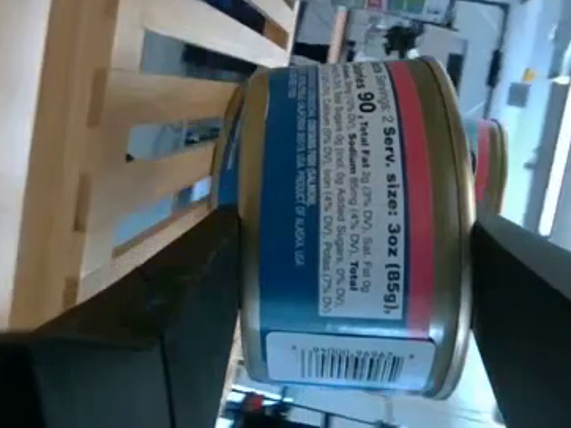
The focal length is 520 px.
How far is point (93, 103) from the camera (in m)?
0.14
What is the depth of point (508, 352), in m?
0.09
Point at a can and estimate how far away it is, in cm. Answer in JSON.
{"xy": [347, 247], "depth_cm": 9.4}
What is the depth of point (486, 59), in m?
3.71
